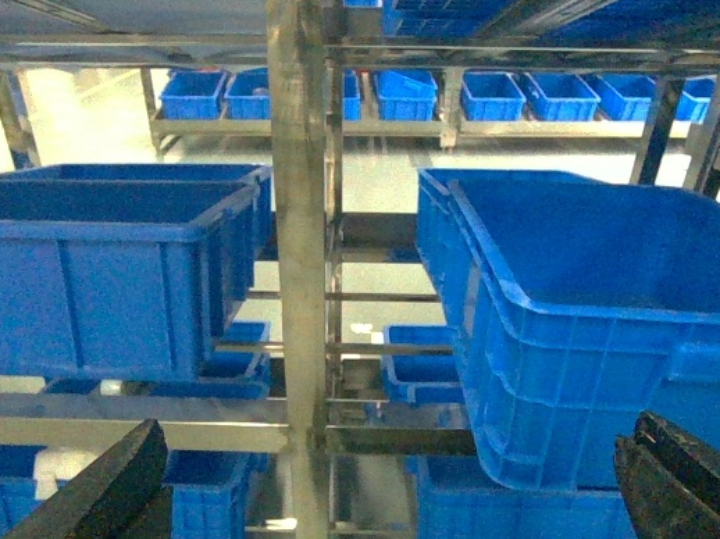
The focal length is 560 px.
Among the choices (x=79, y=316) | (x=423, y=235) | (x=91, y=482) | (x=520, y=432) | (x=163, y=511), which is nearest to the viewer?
(x=91, y=482)

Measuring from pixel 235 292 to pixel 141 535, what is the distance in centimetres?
70.8

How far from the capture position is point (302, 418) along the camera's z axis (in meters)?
0.538

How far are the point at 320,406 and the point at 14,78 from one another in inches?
38.67

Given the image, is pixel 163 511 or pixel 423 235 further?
pixel 423 235

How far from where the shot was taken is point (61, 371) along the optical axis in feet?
1.929

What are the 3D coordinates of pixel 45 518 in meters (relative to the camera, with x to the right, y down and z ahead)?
(-0.041, 0.032, 0.070)

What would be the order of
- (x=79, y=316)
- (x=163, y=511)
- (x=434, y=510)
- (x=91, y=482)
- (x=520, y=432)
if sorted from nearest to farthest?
(x=91, y=482), (x=163, y=511), (x=520, y=432), (x=79, y=316), (x=434, y=510)

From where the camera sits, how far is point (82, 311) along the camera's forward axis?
1.867 feet

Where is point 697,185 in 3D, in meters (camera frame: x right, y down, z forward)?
(0.666, -0.166, 1.126)

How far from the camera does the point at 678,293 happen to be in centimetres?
75.5

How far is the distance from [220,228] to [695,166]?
3.084 feet

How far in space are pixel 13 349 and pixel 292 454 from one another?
319 mm

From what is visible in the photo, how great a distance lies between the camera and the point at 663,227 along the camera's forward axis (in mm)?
783

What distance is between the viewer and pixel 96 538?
73 millimetres

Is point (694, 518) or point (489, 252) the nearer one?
point (694, 518)

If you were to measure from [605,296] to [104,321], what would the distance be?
26.03 inches

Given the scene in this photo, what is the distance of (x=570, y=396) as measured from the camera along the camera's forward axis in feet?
1.337

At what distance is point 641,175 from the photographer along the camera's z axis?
3.823 ft

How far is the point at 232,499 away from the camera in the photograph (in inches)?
31.55

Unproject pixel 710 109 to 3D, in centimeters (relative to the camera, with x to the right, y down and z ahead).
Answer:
(65.4, -30.0, 106.9)

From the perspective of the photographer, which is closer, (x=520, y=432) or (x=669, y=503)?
(x=669, y=503)

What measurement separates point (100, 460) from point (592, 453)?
42.6cm
